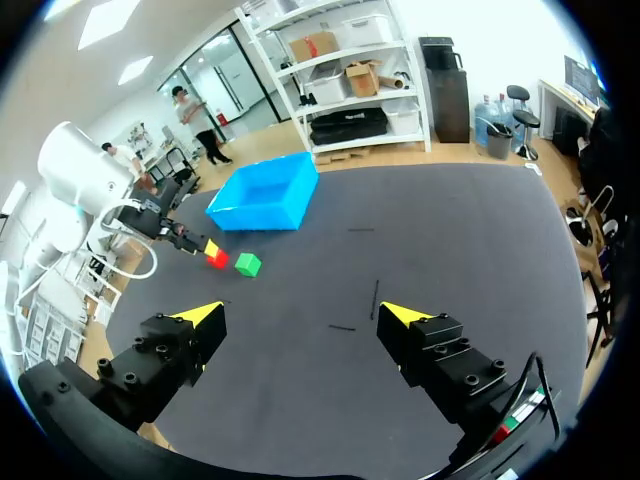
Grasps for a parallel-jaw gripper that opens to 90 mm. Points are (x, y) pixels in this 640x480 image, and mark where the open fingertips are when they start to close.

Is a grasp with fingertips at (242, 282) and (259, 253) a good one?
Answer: Yes

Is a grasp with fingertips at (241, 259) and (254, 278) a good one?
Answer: No

